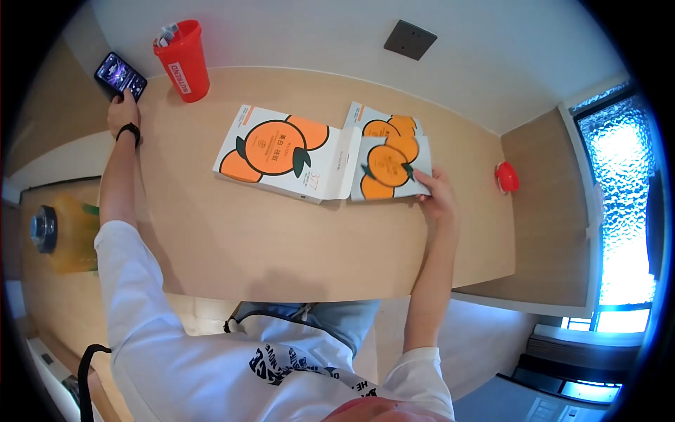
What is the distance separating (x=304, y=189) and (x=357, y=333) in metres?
0.437

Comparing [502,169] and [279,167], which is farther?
[502,169]

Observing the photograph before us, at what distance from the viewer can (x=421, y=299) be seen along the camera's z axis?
0.373 meters

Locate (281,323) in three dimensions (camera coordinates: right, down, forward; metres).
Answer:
(-0.126, 0.250, 0.499)

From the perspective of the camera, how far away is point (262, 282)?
13.49 inches

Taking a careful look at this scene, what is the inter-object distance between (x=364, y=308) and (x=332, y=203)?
1.161ft

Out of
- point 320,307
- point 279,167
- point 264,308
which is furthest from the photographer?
point 320,307

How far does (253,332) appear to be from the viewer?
44.4 cm

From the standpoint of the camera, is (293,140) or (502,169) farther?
(502,169)

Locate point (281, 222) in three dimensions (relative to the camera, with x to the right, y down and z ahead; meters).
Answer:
(-0.084, -0.003, 0.356)

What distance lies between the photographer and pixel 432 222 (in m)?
0.417

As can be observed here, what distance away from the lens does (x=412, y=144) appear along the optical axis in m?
0.424

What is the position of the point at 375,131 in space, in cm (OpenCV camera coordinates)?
(9.3, -19.6, 42.1)

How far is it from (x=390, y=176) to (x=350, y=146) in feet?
0.311

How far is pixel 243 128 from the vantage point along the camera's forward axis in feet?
1.086

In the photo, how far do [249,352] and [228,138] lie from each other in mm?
346

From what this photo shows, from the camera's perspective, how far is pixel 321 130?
0.366 meters

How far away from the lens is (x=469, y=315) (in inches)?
59.49

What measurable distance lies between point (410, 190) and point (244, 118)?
13.10 inches

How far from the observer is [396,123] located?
43.8 cm

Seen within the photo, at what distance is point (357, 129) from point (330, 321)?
47.7 cm

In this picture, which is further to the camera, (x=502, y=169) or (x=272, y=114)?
(x=502, y=169)

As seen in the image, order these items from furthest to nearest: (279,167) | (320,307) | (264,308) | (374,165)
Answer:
1. (320,307)
2. (264,308)
3. (374,165)
4. (279,167)
